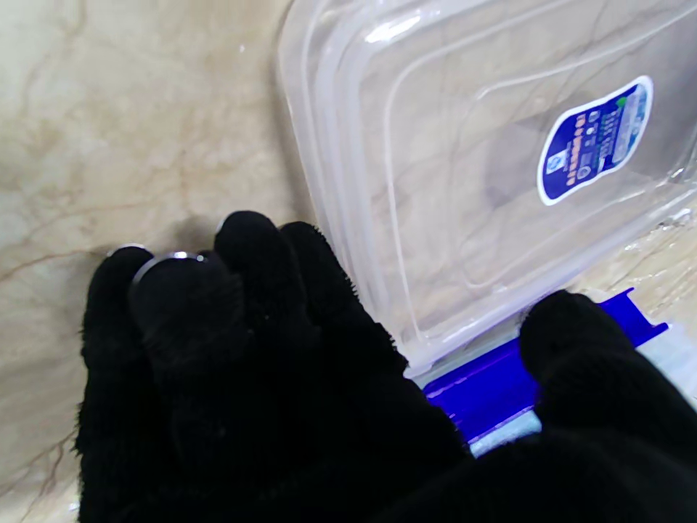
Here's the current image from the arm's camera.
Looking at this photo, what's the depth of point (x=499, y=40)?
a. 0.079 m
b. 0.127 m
b
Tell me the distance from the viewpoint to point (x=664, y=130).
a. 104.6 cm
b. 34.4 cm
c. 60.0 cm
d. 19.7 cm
d
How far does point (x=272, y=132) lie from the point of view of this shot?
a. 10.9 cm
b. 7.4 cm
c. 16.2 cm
a
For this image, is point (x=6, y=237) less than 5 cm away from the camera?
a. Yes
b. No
b
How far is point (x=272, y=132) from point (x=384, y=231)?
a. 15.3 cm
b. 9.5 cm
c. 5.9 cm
c
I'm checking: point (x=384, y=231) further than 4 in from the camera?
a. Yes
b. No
a
